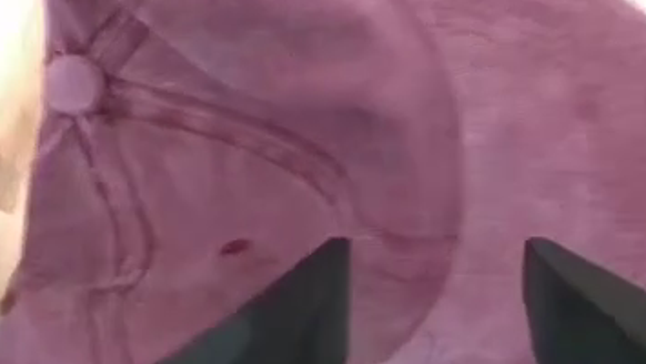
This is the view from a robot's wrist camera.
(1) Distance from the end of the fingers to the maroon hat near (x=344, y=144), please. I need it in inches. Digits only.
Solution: 2
